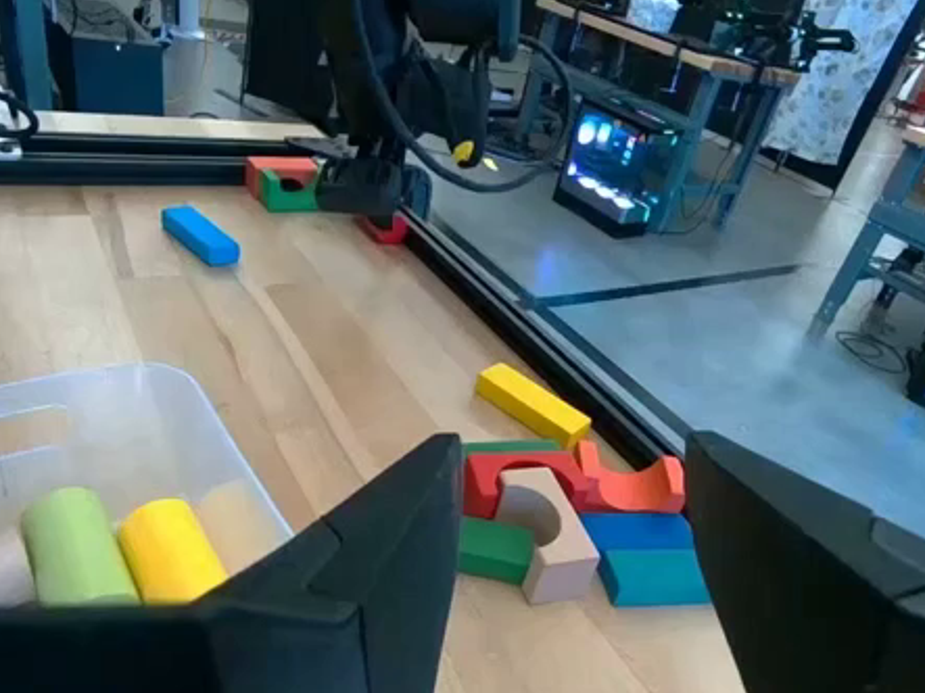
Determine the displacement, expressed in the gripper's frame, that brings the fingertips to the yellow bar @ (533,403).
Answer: right by 8 millimetres, down by 123 millimetres and forward by 300 millimetres
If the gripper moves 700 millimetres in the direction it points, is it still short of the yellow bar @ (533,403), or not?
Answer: no
